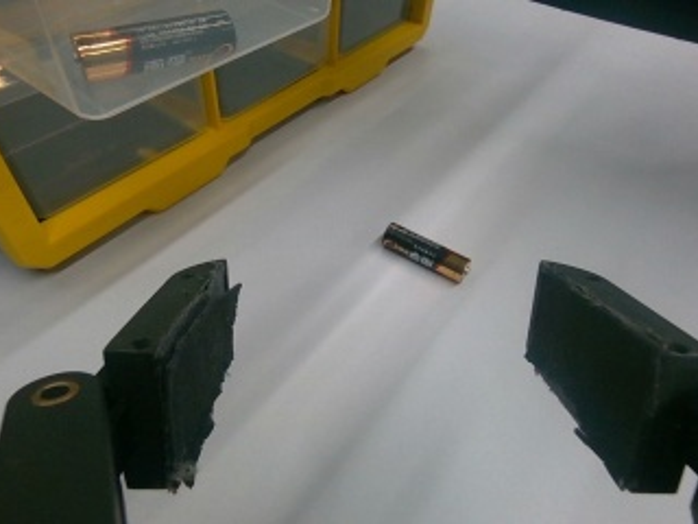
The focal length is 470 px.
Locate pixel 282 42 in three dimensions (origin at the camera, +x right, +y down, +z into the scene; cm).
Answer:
(-4.5, -14.8, 31.6)

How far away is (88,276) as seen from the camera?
0.246 meters

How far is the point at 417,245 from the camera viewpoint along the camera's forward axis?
0.264 metres

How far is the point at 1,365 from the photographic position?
0.209m

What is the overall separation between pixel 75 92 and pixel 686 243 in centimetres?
33.6

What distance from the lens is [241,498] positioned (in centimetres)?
18.2

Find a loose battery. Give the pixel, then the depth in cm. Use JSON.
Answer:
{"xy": [426, 252], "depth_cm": 26.3}

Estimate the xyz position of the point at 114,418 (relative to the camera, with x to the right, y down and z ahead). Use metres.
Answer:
(-0.033, 0.022, 0.066)

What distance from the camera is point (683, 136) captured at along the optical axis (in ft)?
1.259

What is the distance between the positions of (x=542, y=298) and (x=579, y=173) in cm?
27.5

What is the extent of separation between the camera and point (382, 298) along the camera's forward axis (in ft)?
0.827

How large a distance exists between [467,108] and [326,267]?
0.210m

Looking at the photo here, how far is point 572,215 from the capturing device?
1.012ft

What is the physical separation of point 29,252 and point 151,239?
0.062 metres

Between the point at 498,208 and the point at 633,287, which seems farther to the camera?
the point at 498,208

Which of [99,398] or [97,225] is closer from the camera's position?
[99,398]

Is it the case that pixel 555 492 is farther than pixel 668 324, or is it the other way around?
pixel 555 492

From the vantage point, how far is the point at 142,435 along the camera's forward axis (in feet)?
0.223
